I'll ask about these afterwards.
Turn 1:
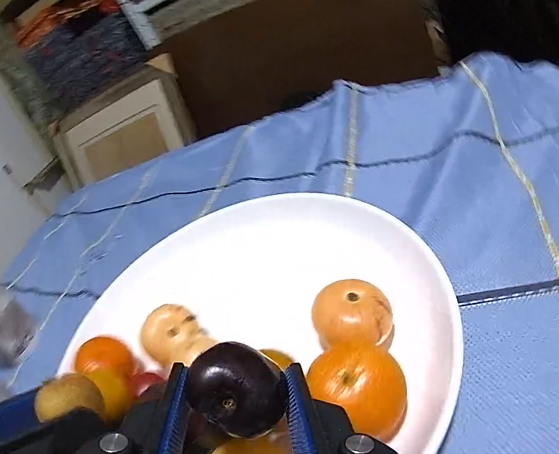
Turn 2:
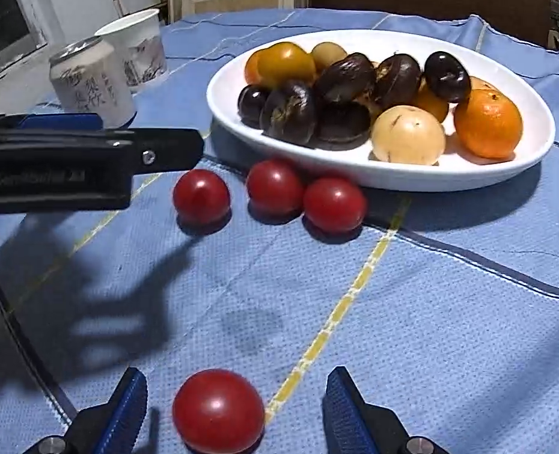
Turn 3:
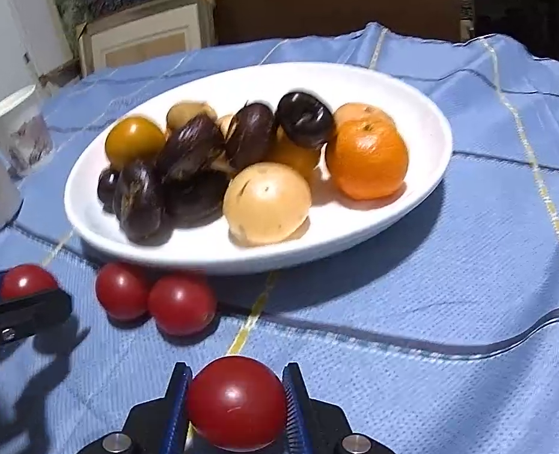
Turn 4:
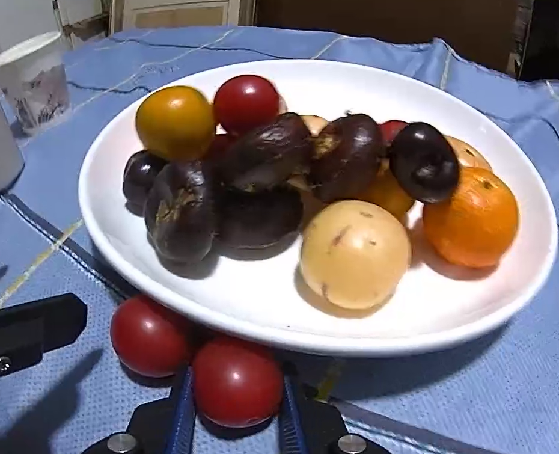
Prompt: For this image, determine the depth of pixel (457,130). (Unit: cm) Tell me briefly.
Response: 23.4 centimetres.

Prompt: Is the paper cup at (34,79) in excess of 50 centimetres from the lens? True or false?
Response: False

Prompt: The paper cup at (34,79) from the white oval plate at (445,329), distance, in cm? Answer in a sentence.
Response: It comes to 33.6 centimetres.

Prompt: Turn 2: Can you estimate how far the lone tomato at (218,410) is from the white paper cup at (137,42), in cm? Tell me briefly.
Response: Straight line: 36.7 centimetres.

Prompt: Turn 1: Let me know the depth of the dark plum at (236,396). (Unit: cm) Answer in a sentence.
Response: That's 10.0 centimetres.

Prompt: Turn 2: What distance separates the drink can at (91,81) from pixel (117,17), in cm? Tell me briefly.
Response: Approximately 134.5 centimetres.

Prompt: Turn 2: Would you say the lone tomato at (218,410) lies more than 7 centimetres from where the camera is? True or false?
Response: True

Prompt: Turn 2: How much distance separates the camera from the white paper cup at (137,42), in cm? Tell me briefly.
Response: Around 33.5 centimetres.

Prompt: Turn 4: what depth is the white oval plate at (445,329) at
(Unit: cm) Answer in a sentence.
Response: It's roughly 10.3 centimetres from the lens.

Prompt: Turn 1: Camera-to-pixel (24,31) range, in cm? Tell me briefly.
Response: Estimated at 117.5 centimetres.

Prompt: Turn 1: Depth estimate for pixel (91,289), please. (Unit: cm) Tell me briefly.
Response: Around 34.3 centimetres.

